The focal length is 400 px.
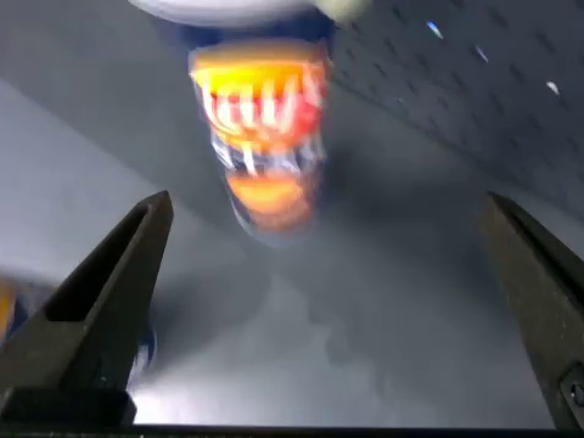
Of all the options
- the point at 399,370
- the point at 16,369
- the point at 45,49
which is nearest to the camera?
the point at 16,369

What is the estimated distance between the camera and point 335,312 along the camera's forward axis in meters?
0.266

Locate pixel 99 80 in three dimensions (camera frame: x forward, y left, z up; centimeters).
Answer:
(33.8, 16.5, 11.8)

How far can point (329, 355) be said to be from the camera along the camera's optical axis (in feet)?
0.841

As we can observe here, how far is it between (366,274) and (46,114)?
287 millimetres

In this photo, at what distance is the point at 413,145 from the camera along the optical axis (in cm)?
31.1

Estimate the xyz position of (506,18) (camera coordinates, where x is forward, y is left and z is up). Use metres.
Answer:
(0.213, -0.116, 0.108)

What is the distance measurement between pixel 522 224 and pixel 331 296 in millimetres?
172

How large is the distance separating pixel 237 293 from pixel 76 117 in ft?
0.663

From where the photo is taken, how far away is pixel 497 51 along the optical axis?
230 millimetres

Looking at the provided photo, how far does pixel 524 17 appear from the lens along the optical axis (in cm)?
20.7

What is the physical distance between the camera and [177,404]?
0.247 metres

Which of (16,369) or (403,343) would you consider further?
(403,343)

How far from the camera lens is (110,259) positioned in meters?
0.097

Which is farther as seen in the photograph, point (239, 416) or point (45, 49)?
point (45, 49)

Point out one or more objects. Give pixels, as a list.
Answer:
- back blue can (263,134)

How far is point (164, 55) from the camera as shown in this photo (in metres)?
0.347

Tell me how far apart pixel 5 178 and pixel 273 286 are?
22.5cm
